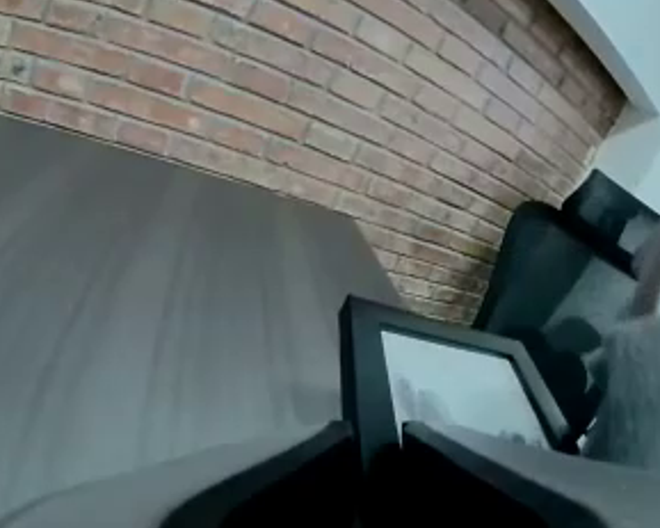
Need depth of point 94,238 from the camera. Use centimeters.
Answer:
39.8
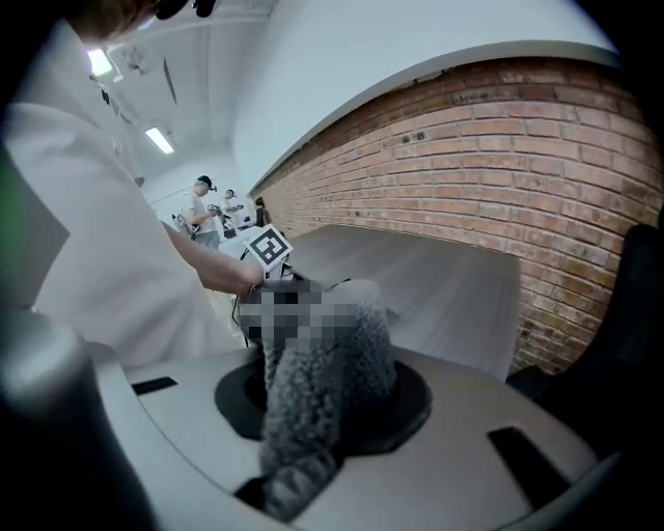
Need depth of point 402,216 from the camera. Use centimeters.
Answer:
75.8
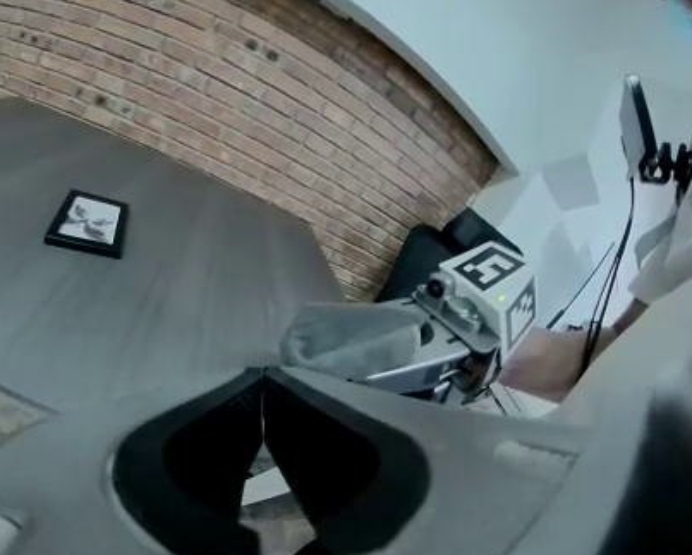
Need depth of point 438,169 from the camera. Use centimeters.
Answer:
108.0
